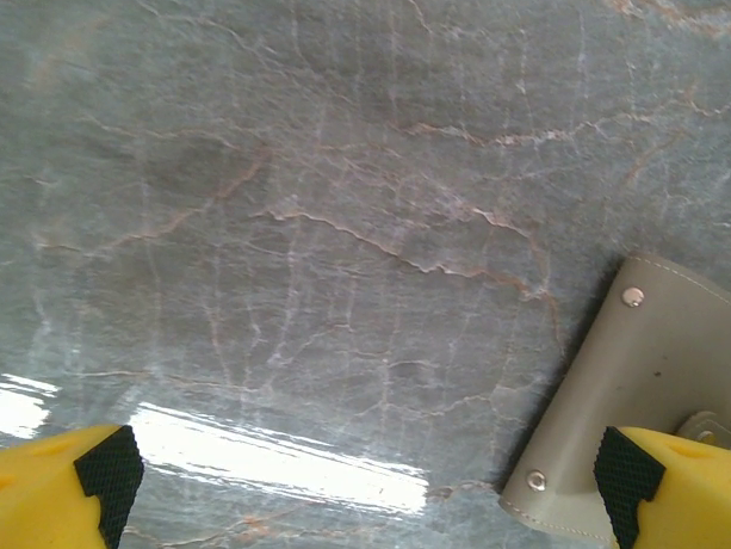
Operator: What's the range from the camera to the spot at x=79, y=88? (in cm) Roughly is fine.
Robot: 11 cm
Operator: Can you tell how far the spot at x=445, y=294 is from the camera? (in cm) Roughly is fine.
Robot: 16 cm
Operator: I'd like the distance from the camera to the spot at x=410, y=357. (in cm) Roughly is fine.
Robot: 16 cm
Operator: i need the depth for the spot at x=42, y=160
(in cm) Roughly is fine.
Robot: 11 cm
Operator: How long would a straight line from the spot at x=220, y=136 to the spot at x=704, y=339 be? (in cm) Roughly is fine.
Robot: 18 cm
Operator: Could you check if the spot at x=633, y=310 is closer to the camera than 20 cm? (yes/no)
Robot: yes
